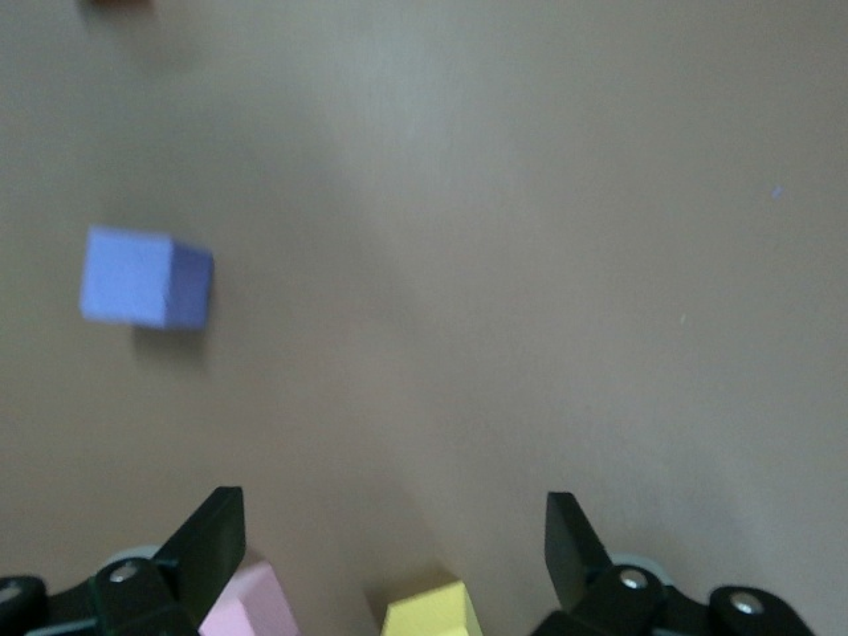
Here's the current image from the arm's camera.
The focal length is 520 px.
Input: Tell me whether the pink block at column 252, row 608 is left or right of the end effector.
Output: Left
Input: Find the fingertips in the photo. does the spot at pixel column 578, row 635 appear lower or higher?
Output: Lower
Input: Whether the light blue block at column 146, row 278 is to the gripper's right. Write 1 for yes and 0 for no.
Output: 0
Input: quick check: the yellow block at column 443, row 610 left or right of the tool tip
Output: Right
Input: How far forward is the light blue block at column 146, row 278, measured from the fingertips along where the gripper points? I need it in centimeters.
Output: 18.4 centimeters
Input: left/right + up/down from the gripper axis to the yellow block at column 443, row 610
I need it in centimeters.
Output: 2.0 centimeters to the right, 14.3 centimeters down
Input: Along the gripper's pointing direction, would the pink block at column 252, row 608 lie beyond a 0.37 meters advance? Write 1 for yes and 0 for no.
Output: 0
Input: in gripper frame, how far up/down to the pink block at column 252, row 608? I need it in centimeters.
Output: 14.5 centimeters down
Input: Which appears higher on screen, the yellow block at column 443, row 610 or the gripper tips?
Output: The gripper tips
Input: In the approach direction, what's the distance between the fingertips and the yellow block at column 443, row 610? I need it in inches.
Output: 6.4 inches
